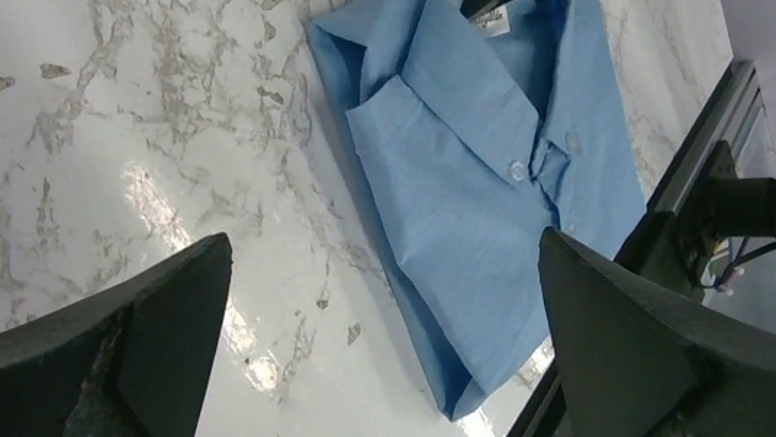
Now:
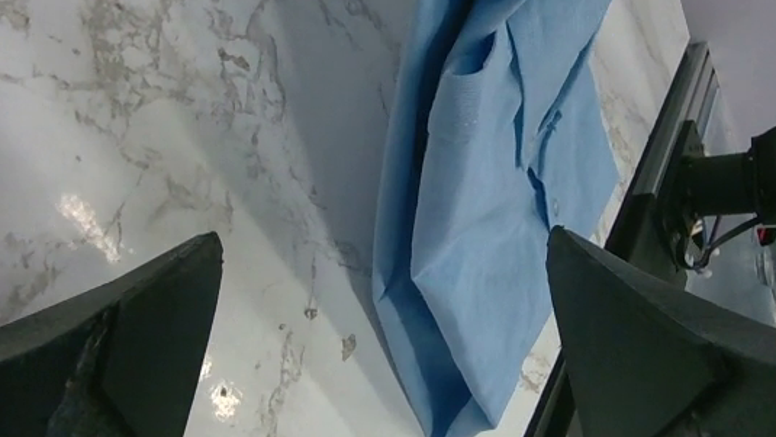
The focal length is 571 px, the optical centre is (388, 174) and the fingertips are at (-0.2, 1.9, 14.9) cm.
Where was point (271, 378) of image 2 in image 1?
[286, 353]
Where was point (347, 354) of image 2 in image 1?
[352, 340]
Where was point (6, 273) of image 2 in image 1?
[93, 259]
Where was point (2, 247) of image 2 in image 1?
[91, 240]
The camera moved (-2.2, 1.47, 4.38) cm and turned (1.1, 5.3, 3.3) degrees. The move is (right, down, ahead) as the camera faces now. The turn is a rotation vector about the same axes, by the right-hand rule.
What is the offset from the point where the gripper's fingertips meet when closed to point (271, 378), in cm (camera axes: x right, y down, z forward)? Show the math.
In image 1: (286, 353)
Lens distortion: small
Without the rotation = (286, 353) rotated by (-1.1, -5.3, -3.3) degrees = (241, 376)
Shift in x = 241 - 271 = -30 px
Pixels from centre = 241 - 388 = -147 px
Depth = (focal length * move right - pixels from centre * move ahead) / shift = (571 * (-2.2) - (-147) * 4.38) / (-30) = (-1256.2 - (-643.86)) / (-30) = -612.34 / (-30) = 20.4 cm
Right of the camera = (x - centre x) * depth / focal length = (271 - 388) * 20.4 / 571 = -4.2 cm
Down from the camera = (y - centre y) * depth / focal length = (378 - 174) * 20.4 / 571 = 7.3 cm
Offset = (right, down, depth) - fingertips = (-4.2, 7.3, 20.4) - (-0.2, 1.9, 14.9) = (-4.0, 5.4, 5.5) cm
Would the fingertips close on that exact spot? no
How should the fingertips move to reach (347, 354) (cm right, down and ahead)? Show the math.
In image 1: (352, 340)
Lens distortion: small
Without the rotation = (352, 340) rotated by (-1.1, -5.3, -3.3) degrees = (308, 357)
Shift in x = 308 - 347 = -39 px
Pixels from centre = 308 - 388 = -80 px
Depth = (focal length * move right - pixels from centre * move ahead) / shift = (571 * (-2.2) - (-80) * 4.38) / (-39) = (-1256.2 - (-350.4)) / (-39) = -905.8 / (-39) = 23.2 cm
Right of the camera = (x - centre x) * depth / focal length = (347 - 388) * 23.2 / 571 = -1.7 cm
Down from the camera = (y - centre y) * depth / focal length = (354 - 174) * 23.2 / 571 = 7.3 cm
Offset = (right, down, depth) - fingertips = (-1.7, 7.3, 23.2) - (-0.2, 1.9, 14.9) = (-1.5, 5.4, 8.3) cm
Would the fingertips close on that exact spot? no
